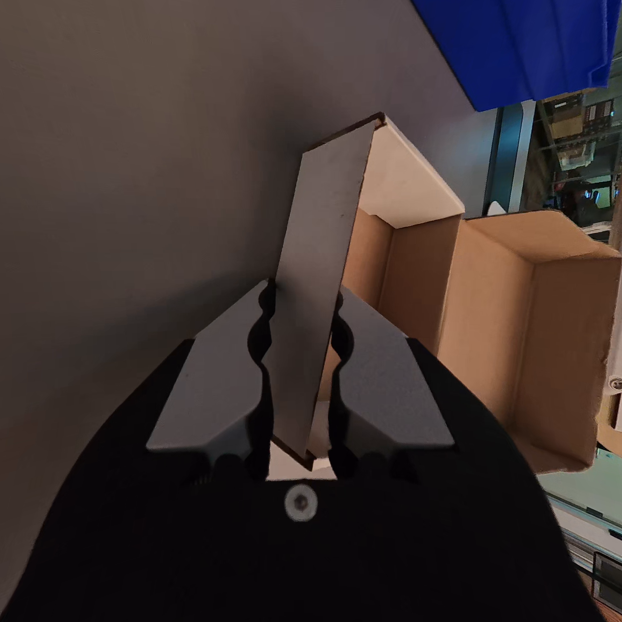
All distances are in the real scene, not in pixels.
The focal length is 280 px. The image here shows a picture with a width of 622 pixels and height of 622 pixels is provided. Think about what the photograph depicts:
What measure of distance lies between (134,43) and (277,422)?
6.46 inches

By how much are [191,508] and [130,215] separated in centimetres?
10.4

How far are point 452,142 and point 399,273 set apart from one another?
179mm

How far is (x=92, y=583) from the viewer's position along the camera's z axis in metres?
0.041

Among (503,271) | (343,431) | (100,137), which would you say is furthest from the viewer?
(503,271)

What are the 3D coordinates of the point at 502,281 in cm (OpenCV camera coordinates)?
(14.6, -2.3, 21.9)

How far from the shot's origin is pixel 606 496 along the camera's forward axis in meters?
3.006

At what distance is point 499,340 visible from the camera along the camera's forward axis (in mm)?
223

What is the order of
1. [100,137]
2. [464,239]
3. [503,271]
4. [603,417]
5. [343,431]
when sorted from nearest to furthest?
[343,431], [100,137], [464,239], [503,271], [603,417]

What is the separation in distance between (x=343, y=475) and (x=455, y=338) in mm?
120

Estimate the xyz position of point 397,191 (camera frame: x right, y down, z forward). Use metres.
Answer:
(0.052, -0.072, 0.168)

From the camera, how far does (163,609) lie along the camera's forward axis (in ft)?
0.129

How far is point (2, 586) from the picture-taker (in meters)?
0.095

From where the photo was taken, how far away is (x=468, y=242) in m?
0.197

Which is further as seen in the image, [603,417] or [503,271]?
[603,417]

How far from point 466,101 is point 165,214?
0.342 meters

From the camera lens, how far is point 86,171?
0.317ft

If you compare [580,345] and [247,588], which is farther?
[580,345]

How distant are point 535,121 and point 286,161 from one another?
443.3cm

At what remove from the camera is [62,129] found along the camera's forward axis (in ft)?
0.299

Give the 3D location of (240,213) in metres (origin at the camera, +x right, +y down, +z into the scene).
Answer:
(-0.035, -0.049, 0.138)

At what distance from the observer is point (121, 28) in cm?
9.8
